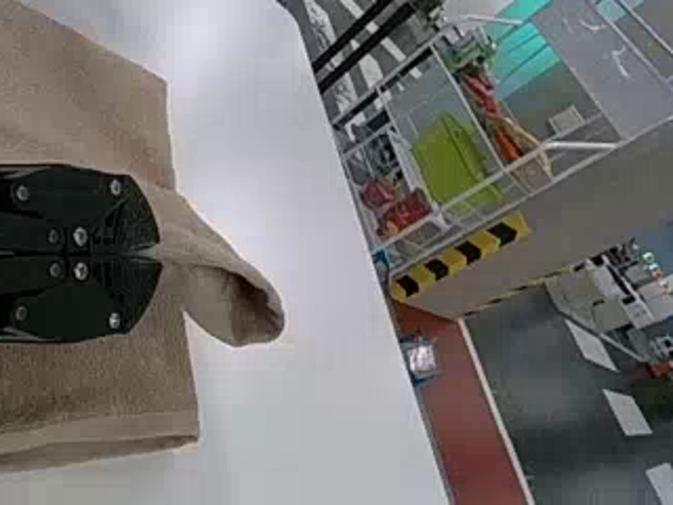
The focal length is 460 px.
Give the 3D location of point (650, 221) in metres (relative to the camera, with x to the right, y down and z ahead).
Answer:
(1.651, -0.162, 2.473)

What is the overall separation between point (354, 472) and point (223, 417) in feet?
0.524

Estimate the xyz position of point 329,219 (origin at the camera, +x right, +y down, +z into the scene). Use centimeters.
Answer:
(-1.2, -4.8, 67.0)

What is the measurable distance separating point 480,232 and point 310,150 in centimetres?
173.2

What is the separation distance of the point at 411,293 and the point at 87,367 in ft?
7.769

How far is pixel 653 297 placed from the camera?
1001.4cm

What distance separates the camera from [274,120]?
0.693 metres

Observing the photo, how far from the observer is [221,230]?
18.72 inches

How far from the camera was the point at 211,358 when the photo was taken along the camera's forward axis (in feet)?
1.256

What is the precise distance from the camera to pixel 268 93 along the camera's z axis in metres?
0.724

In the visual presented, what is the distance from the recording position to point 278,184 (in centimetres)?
61.1

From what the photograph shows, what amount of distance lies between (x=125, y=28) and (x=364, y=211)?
4.835 ft

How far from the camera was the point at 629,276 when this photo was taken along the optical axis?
10.075 metres

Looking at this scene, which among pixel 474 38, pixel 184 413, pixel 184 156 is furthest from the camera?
pixel 474 38

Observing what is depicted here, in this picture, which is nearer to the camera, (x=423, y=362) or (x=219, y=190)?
(x=219, y=190)

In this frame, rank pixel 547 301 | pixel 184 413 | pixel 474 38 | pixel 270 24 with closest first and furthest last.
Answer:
pixel 184 413
pixel 270 24
pixel 474 38
pixel 547 301

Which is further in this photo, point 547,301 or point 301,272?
point 547,301

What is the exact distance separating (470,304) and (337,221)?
2448mm

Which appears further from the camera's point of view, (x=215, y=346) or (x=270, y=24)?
(x=270, y=24)

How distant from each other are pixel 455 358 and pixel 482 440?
534mm

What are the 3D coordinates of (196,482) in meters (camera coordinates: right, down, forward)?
(-0.100, 0.164, 0.319)

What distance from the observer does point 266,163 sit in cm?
61.2

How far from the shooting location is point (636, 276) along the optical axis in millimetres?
10026
